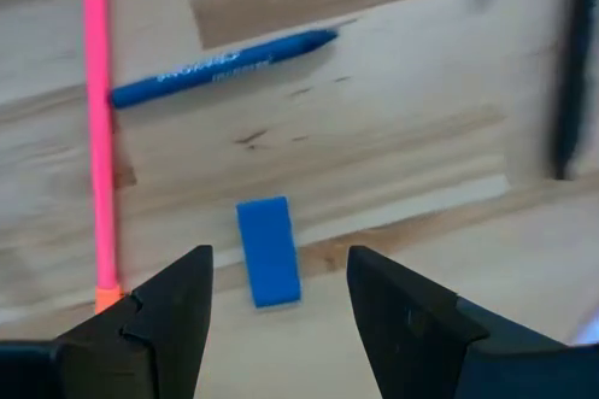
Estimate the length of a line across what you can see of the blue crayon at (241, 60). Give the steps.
Real span ≈ 9.1 cm
Opposite edges: (111, 100), (338, 32)
Span in the image = √((338 - 111)² + (100 - 32)²) = 237 px
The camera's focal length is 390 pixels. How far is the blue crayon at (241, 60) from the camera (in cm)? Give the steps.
Distance = focal length × real span / span in the image = 390 × 9.1 / 237 = 15.0 cm
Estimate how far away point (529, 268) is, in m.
0.180
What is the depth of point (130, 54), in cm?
14.7
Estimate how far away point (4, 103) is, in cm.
14.7
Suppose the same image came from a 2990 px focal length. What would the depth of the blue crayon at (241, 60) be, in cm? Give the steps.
Distance = focal length × real span / span in the image = 2990 × 9.1 / 237 = 114.8 cm
